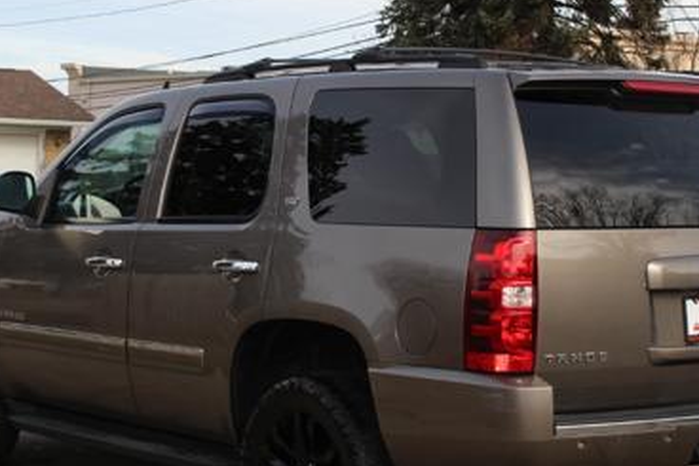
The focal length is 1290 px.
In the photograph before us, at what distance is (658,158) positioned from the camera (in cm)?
464

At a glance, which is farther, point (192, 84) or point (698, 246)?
point (192, 84)

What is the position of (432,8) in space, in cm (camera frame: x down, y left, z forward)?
(-540, -199, 3103)

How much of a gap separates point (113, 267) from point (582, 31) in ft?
84.3

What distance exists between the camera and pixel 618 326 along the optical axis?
4324mm

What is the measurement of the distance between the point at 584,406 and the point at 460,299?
55cm

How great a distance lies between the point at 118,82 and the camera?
55382mm

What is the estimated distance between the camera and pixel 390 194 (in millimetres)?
4672

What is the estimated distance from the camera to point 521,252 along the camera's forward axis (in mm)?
4214

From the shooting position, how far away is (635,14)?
3030 cm

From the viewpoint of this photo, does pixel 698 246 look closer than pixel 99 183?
Yes

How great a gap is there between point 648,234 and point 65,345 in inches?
112

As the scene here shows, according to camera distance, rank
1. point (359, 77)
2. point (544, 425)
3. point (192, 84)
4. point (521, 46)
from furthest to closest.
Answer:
point (521, 46)
point (192, 84)
point (359, 77)
point (544, 425)

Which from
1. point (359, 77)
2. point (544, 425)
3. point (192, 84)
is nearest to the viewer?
point (544, 425)

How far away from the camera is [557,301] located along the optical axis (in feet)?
13.9

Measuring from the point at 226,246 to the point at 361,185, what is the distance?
2.29 ft

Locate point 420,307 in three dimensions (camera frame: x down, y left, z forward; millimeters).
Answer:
(251, -242, 4386)

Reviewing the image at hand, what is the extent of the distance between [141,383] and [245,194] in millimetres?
963

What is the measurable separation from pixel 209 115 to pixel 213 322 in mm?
988

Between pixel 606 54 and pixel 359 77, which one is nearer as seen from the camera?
pixel 359 77

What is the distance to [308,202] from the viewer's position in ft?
16.2

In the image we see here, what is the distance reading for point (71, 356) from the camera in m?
5.96

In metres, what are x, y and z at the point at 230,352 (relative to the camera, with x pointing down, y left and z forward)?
(0.47, 0.46, 5.10)
